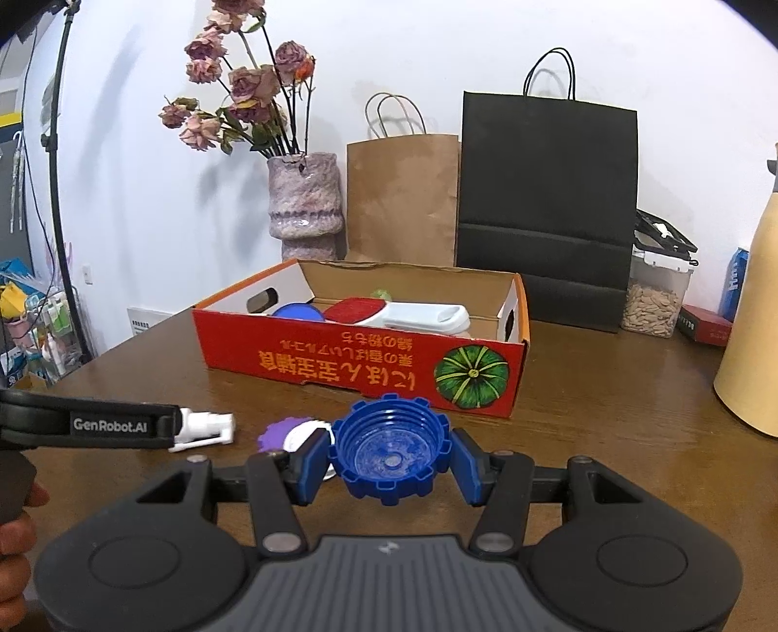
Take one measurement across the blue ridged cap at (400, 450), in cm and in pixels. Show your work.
Physical span ≈ 4.4 cm
Edges: (334, 442), (450, 456)
Span in the image = √((450 − 334)² + (456 − 442)²) = 117 px
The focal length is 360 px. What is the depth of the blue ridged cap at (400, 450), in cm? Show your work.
Distance from the camera = focal length × physical span / span in the image = 360 × 4.4 / 117 = 13.5 cm
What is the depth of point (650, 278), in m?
0.405
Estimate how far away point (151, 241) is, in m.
0.896
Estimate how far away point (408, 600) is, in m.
0.043
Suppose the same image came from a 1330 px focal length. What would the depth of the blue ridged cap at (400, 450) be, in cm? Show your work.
Distance from the camera = focal length × physical span / span in the image = 1330 × 4.4 / 117 = 50.0 cm
